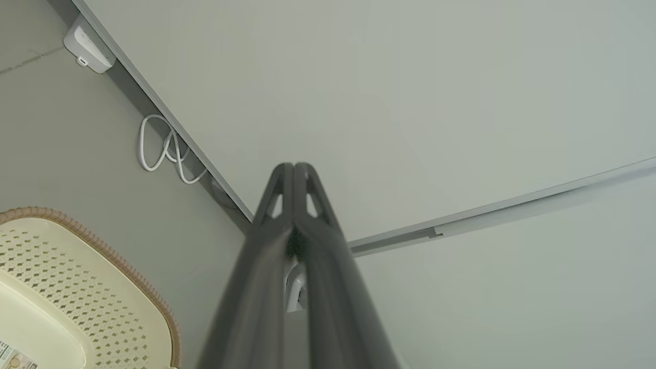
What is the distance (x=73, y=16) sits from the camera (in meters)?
0.614

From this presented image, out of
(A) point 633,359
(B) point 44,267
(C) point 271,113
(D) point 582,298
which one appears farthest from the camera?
(A) point 633,359

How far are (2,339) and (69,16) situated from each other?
58.5 centimetres

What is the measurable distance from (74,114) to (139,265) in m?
0.306

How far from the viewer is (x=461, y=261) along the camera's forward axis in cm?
98.7

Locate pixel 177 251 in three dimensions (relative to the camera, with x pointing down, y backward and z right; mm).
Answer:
(146, -722, -326)

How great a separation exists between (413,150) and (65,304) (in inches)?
26.58

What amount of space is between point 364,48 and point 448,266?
0.678 metres

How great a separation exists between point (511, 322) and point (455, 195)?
599 mm

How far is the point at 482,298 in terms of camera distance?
1088 mm

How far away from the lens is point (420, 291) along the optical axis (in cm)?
108.6

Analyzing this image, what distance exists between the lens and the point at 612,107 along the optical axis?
67.5 cm

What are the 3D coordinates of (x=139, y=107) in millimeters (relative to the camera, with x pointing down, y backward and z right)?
(-174, -725, -431)

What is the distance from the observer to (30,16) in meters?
0.527

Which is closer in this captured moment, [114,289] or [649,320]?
[114,289]

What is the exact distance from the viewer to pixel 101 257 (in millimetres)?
407

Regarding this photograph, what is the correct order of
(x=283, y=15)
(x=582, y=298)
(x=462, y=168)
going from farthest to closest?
(x=582, y=298) > (x=462, y=168) > (x=283, y=15)

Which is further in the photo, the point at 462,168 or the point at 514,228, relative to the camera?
the point at 514,228

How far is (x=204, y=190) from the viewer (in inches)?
34.23

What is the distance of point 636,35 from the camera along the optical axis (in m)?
0.583

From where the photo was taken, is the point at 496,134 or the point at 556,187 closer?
the point at 496,134

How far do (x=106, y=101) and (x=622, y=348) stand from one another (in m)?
1.753

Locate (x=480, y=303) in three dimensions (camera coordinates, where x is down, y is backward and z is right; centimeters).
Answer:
(36.4, -110.7, 46.7)
